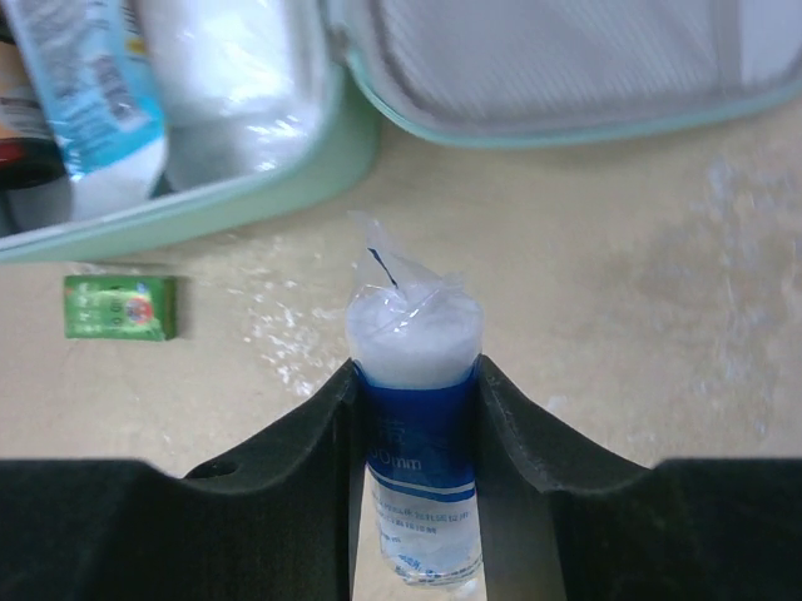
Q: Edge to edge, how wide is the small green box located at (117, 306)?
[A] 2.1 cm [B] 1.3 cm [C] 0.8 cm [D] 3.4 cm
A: D
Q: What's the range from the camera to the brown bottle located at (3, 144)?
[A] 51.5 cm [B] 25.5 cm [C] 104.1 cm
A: B
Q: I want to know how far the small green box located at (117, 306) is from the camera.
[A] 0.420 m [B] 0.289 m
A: B
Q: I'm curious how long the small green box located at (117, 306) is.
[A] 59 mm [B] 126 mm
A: A
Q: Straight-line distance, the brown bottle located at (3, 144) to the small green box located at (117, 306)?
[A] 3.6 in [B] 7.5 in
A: A
